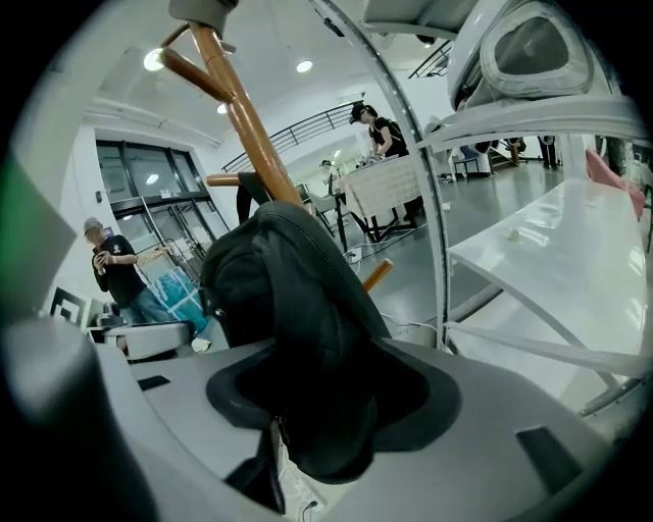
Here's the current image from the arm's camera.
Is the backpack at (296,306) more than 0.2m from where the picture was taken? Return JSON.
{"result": false}
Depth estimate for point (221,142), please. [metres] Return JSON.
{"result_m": 3.99}
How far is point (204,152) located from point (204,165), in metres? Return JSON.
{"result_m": 0.62}
